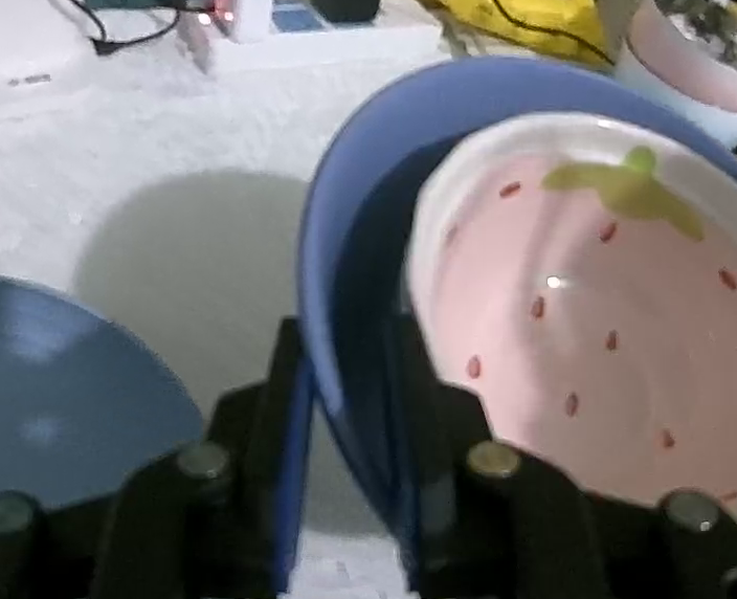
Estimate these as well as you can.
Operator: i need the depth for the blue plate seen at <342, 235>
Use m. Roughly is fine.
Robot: 0.14
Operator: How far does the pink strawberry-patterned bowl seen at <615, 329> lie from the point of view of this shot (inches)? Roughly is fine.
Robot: 7
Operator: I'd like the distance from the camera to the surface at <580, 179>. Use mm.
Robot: 177
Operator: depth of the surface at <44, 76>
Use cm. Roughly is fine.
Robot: 34
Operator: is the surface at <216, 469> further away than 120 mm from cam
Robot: No
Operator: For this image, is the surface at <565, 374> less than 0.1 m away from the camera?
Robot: No
